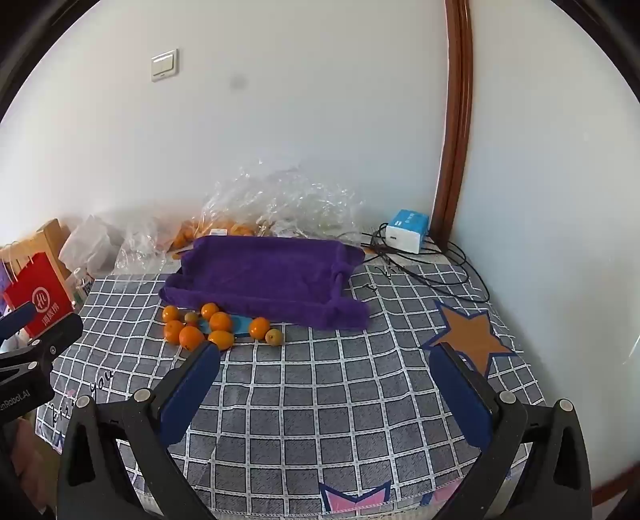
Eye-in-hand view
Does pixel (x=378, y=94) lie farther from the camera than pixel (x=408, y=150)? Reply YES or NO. NO.
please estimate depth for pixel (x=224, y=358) About 0.330 m.
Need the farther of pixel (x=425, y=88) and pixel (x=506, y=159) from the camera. Pixel (x=425, y=88).
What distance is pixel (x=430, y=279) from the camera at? About 0.491 m.
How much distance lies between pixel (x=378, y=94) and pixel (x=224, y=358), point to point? About 0.678 m.
